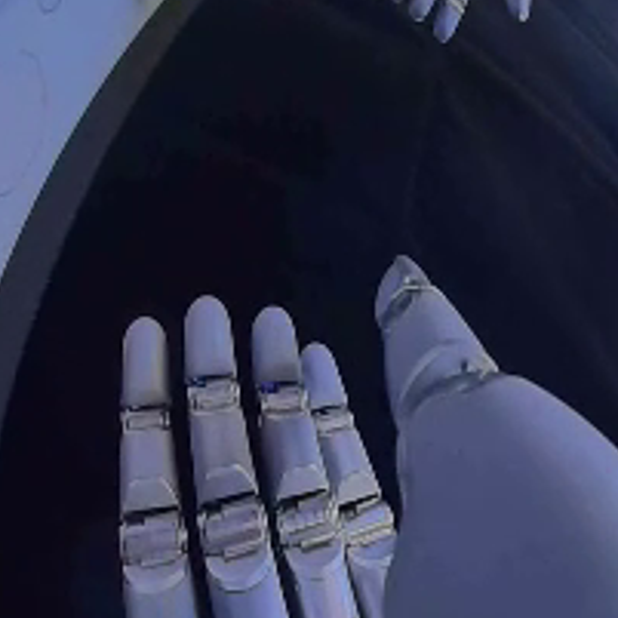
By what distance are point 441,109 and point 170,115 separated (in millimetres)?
568

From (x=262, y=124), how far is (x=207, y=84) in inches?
5.12

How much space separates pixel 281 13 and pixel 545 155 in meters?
0.706

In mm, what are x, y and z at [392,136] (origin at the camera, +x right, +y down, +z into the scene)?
(154, -283, 827)

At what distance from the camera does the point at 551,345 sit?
0.752m

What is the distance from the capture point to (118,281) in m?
0.604

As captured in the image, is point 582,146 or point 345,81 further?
point 582,146

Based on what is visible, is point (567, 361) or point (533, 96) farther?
point (533, 96)

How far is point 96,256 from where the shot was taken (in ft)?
2.010

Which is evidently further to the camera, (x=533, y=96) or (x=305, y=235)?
(x=533, y=96)

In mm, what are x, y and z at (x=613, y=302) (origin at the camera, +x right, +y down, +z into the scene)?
(740, -44, 850)

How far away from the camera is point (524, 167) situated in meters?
0.918

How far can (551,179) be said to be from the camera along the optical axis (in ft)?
3.072

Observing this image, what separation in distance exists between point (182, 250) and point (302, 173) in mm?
232

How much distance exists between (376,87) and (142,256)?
1.798 feet

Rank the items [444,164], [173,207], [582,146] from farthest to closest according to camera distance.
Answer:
1. [582,146]
2. [444,164]
3. [173,207]

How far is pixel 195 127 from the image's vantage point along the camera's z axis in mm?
727

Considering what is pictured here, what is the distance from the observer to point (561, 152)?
99.5 cm

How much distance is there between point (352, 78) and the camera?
0.862m

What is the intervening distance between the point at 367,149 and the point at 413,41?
0.362 metres

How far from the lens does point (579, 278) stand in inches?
33.21

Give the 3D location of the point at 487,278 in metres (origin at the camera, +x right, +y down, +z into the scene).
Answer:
(0.341, -0.056, 0.765)

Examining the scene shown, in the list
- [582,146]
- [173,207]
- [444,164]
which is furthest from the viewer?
[582,146]
